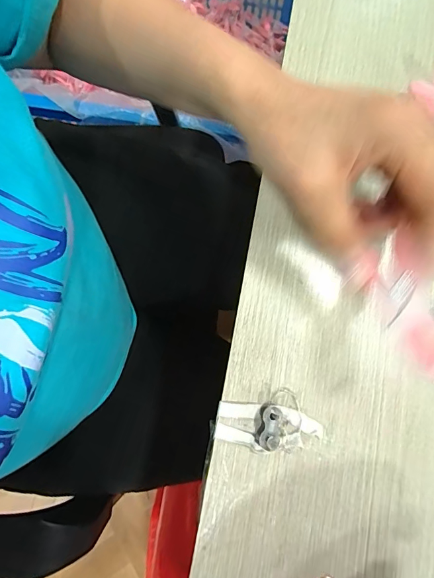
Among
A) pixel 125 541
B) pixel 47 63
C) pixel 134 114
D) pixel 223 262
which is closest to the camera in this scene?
pixel 47 63

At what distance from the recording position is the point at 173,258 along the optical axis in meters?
0.388

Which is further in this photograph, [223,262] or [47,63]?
[223,262]

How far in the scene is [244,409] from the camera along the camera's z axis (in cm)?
23.7

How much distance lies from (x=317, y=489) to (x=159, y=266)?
9.52 inches

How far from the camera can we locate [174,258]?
0.387m

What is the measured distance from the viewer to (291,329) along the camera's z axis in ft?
0.802

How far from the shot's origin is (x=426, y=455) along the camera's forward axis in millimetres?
233

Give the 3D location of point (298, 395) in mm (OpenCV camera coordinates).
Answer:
(48, 62, 238)

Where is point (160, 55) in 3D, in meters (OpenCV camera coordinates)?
(-0.034, -0.142, 0.227)

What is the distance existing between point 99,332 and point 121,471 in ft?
0.577

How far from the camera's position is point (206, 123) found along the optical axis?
59.3 cm

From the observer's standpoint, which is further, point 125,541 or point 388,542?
point 125,541

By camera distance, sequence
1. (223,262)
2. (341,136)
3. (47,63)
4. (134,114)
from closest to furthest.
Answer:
(341,136) → (47,63) → (223,262) → (134,114)

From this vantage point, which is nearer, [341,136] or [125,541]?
[341,136]

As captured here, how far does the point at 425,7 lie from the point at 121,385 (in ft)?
1.427

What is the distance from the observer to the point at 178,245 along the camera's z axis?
0.381 m

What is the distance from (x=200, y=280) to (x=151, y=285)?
0.053 m

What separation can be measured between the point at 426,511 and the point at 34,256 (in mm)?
258

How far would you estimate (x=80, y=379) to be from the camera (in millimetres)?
336

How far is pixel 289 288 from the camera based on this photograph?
247 mm

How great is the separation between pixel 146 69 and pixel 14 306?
164 mm

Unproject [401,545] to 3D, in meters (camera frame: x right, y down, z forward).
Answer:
(0.103, 0.141, 0.228)
